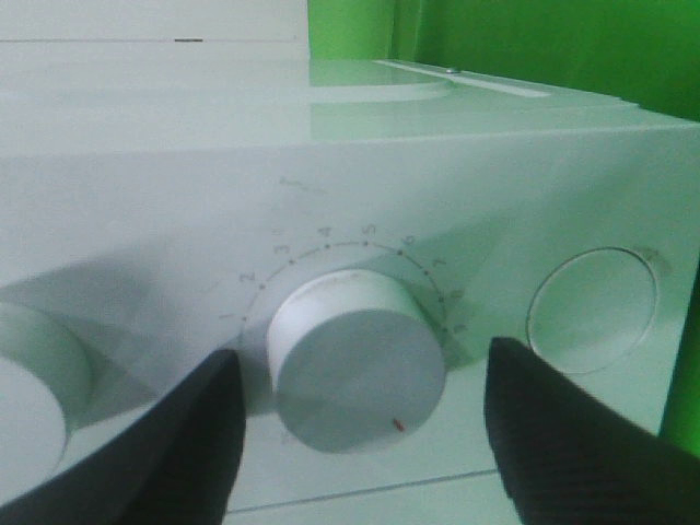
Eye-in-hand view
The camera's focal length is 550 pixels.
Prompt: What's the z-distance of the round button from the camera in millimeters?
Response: Approximately 135 millimeters.

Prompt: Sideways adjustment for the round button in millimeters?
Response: 60 millimeters to the right.

